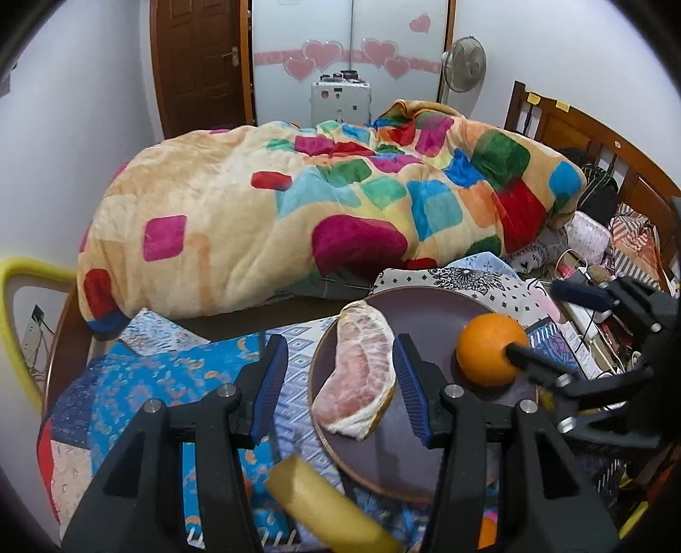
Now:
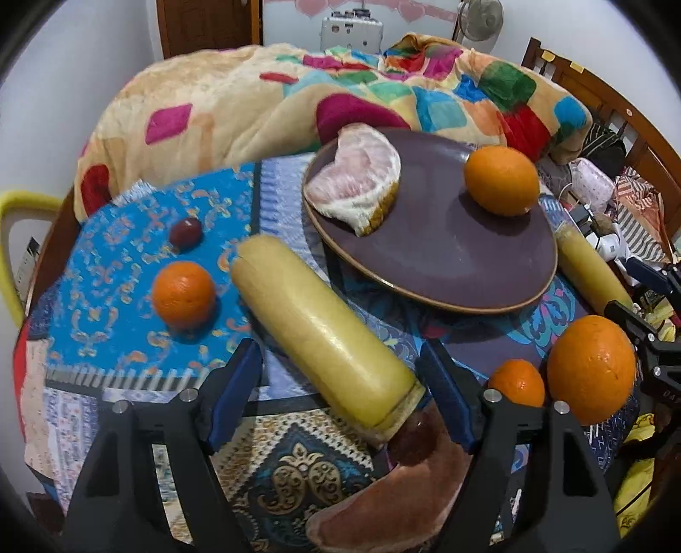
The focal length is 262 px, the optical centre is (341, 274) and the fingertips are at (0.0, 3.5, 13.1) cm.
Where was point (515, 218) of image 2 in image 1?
[503, 386]
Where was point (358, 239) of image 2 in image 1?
[360, 444]
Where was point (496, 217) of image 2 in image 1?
[486, 388]
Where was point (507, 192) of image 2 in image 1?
[496, 372]
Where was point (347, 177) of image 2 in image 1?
[348, 392]
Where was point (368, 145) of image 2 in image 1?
[366, 340]
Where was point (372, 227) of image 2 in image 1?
[371, 430]
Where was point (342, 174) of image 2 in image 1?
[343, 389]
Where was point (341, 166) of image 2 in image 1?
[342, 377]
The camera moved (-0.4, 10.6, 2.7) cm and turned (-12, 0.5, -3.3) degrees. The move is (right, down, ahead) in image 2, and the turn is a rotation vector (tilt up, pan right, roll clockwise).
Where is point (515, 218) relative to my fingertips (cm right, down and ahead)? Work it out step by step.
Same point in image 1: (503, 386)
Lens distortion: too large to triangulate
Estimated depth: about 17.4 cm
Right of the camera: about 14.1 cm
Down from the camera: about -4.5 cm
Offset = (right, down, depth) - fingertips = (14.1, -4.5, 17.4) - (0.0, 3.5, 13.1) = (14.1, -8.0, 4.3) cm
Between the fingers? no
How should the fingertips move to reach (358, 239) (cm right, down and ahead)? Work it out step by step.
Same point in image 1: (360, 444)
Lens distortion: too large to triangulate
Estimated depth: about 15.1 cm
Right of the camera = (x - centre x) * depth / focal length = (358 - 341) * 15.1 / 262 = 1.0 cm
Down from the camera = (y - centre y) * depth / focal length = (239 - 274) * 15.1 / 262 = -2.0 cm
Offset = (right, down, depth) - fingertips = (1.0, -2.0, 15.1) - (0.0, 3.5, 13.1) = (1.0, -5.5, 2.0) cm
Between the fingers? no
